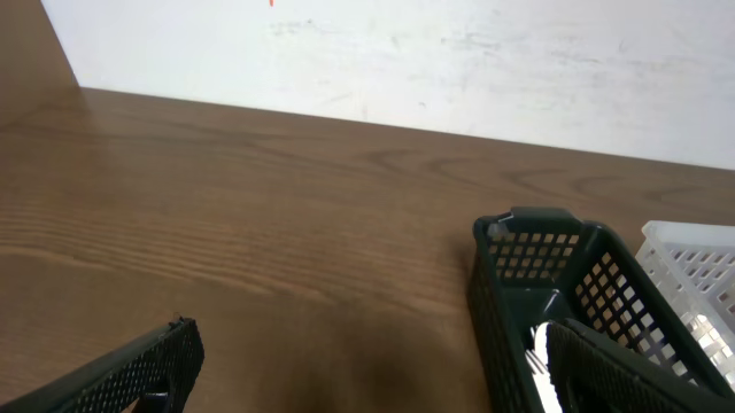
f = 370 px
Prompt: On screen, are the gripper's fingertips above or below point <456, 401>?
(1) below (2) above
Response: 2

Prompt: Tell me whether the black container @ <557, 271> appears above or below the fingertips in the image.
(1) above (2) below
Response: 1

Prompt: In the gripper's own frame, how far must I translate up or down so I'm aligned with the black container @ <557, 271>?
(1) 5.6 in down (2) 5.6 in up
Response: 1

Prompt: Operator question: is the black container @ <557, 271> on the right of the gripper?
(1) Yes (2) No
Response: 1

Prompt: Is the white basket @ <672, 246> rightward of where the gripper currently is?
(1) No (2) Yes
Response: 2

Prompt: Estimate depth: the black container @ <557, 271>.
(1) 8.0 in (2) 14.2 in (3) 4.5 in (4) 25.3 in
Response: 2

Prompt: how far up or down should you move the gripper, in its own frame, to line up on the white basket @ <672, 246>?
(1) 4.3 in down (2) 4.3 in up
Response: 1

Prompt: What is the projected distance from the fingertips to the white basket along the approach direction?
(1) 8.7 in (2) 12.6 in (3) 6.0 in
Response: 1

